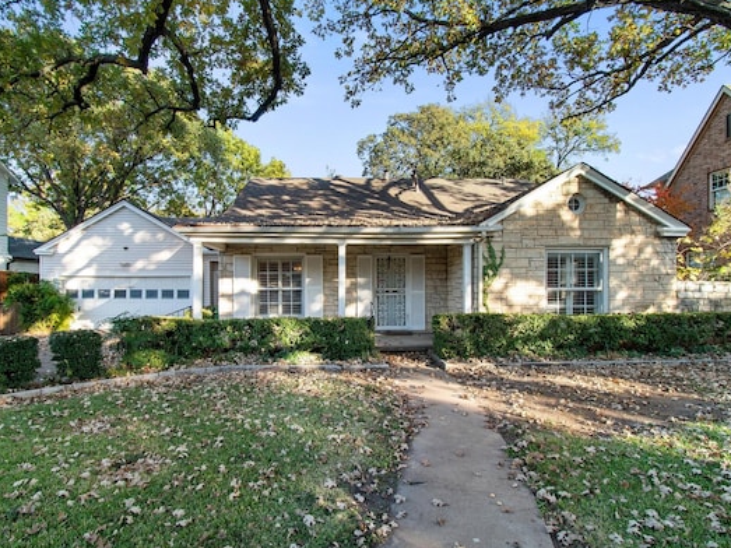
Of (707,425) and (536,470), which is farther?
(707,425)

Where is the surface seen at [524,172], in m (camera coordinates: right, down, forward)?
(9.53, -6.08, 25.06)

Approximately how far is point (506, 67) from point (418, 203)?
4.38m

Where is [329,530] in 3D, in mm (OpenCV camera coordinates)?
(-274, 1906, 3016)

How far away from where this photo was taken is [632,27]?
9.20 meters

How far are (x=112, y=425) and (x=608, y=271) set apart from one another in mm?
11011

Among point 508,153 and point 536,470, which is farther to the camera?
point 508,153

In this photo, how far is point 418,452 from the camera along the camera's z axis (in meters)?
4.51

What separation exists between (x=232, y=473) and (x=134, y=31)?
711cm

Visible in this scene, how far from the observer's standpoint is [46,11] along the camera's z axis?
264 inches

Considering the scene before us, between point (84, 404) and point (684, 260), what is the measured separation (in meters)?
18.9

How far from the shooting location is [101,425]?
16.6ft

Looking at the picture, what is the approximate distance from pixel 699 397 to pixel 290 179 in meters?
12.7

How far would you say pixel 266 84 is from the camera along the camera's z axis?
9.28 m

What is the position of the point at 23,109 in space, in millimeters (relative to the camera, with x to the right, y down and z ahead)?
(-6955, -3332, 8057)

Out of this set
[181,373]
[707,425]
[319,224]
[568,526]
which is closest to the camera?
[568,526]

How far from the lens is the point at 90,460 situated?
4033 millimetres

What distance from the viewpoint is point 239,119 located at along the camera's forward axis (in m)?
9.79

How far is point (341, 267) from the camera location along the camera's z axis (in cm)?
991

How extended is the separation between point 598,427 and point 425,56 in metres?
8.27

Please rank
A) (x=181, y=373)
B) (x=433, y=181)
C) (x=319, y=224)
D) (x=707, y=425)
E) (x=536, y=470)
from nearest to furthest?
(x=536, y=470)
(x=707, y=425)
(x=181, y=373)
(x=319, y=224)
(x=433, y=181)

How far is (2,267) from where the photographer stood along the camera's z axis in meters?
17.2

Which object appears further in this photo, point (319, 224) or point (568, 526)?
point (319, 224)
